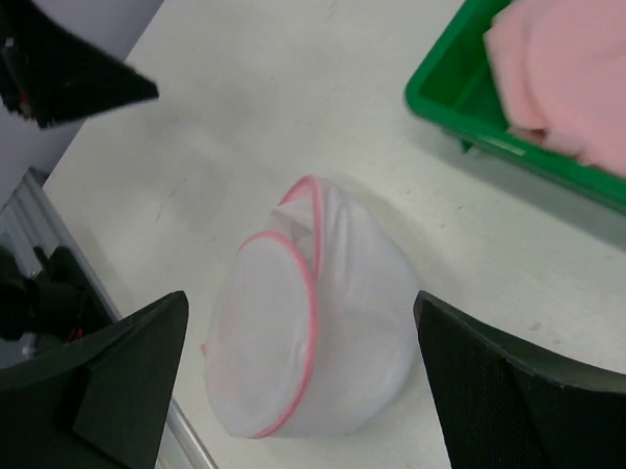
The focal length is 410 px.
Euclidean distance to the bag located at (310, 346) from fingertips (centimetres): 12.4
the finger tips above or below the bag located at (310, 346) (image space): above
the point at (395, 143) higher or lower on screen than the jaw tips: higher
